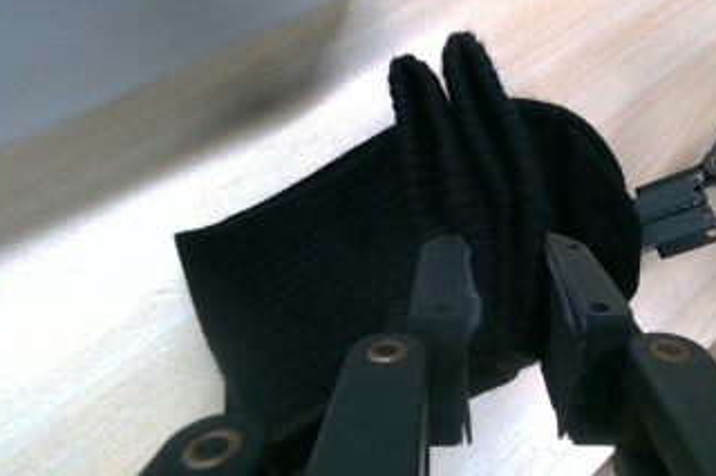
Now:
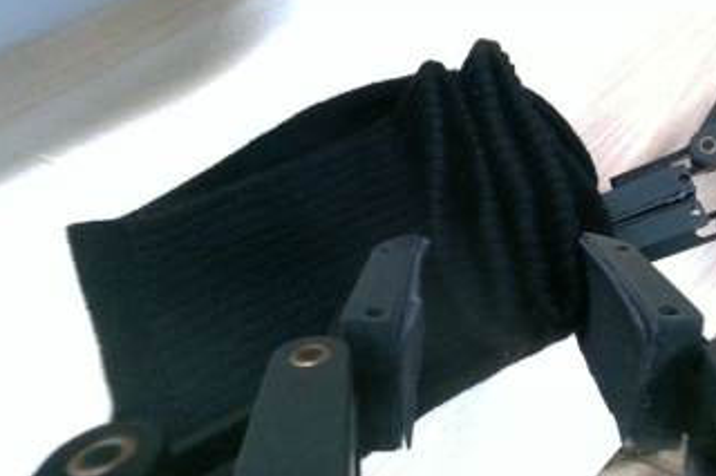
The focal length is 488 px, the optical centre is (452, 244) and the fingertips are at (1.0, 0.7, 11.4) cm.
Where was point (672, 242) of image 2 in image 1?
[686, 240]
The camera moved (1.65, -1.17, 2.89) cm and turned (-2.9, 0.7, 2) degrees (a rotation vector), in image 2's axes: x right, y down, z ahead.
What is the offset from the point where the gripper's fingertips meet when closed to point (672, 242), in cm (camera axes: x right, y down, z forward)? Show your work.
In image 1: (686, 240)
Lens distortion: small
Corrected for the turn = (686, 240) rotated by (2.9, -0.7, -2) degrees = (678, 207)
Parallax in y = 207 - 242 = -35 px
Pixels from centre = 207 - 244 = -37 px
Depth = (focal length × move down - pixels from centre × move ahead) / parallax = (488 × (-1.17) - (-37) × 2.89) / (-35) = (-570.96 - (-106.93)) / (-35) = -464.03 / (-35) = 13.3 cm
Right of the camera = (x - centre x) × depth / focal length = (672 - 452) × 13.3 / 488 = 6.0 cm
Down from the camera = (y - centre y) × depth / focal length = (242 - 244) × 13.3 / 488 = -0.1 cm
Offset = (right, down, depth) - fingertips = (6.0, -0.1, 13.3) - (1.0, 0.7, 11.4) = (5.0, -0.8, 1.9) cm
Between the fingers? no
